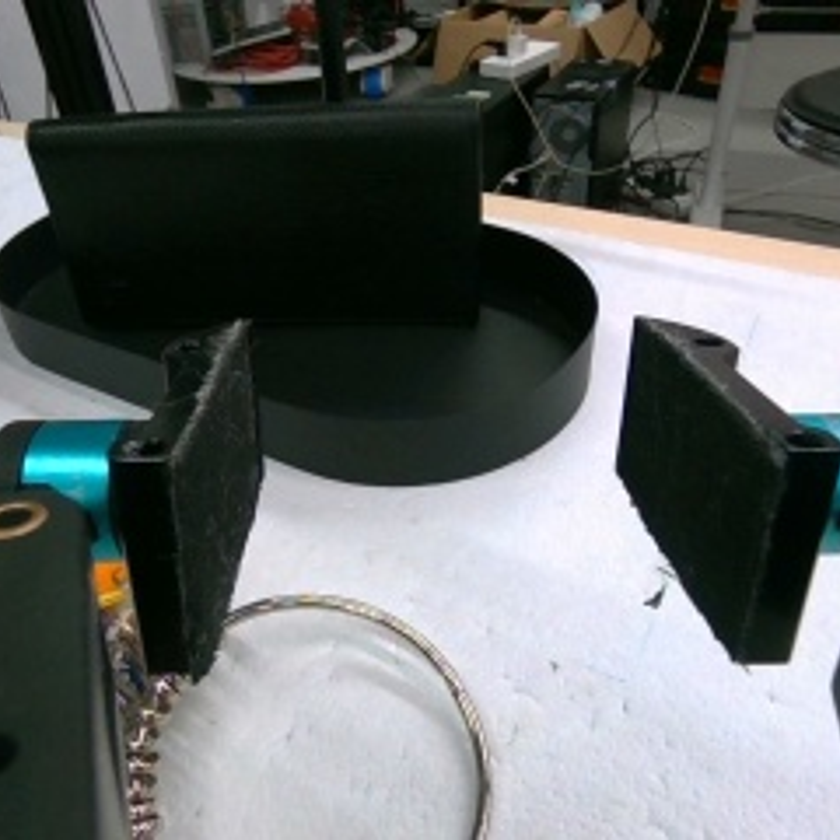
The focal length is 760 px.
Determine the length of the pebbled cover located at x=264, y=215. -> 18.4 centimetres
How wide do my fingers need to spread to hold the pebbled cover located at x=264, y=215? -> 9.1 centimetres
How far away does the pebbled cover located at x=264, y=215 sit from the point where this was shot? -> 32.1 centimetres
